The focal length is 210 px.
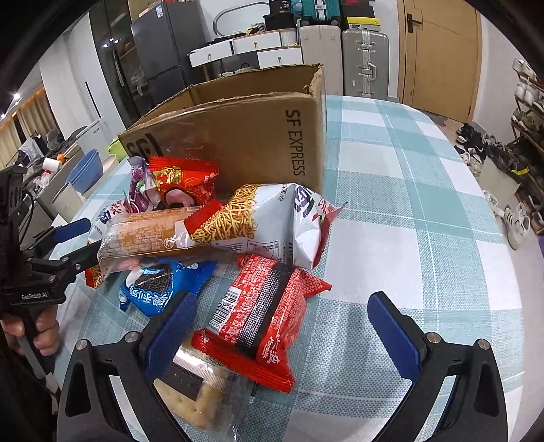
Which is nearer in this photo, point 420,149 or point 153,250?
point 153,250

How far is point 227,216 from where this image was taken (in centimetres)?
11.1

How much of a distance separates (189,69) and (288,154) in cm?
209.5

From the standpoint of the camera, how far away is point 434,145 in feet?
0.793

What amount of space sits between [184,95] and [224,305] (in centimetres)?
28.5

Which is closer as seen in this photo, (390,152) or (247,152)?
(247,152)

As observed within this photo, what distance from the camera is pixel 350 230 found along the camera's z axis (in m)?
0.164

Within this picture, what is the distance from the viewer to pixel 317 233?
0.370 ft

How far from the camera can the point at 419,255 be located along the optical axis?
0.457 feet

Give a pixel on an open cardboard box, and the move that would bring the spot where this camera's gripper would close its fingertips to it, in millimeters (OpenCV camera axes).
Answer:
[252,136], offset (-21, -103, 0)

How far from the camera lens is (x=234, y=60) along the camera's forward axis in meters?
1.510

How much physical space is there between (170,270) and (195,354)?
5.8 cm

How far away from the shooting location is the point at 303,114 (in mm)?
110

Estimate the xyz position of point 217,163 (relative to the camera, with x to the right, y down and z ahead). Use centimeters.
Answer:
(-5.1, -5.7, 15.2)

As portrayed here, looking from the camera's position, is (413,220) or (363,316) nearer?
(363,316)

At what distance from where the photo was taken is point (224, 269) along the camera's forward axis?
6.15 inches

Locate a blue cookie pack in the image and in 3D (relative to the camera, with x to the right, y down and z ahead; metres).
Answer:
(160, 289), at (-0.080, 0.035, 0.118)

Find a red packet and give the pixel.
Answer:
[265,320]

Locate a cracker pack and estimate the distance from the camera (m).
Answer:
[201, 391], 0.089 m

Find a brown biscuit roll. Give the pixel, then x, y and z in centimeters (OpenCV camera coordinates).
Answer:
[143,238], at (-9.9, 0.2, 12.5)

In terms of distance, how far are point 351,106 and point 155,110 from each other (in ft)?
1.192

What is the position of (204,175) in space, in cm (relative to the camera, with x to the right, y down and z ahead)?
(-5.9, -4.6, 14.7)
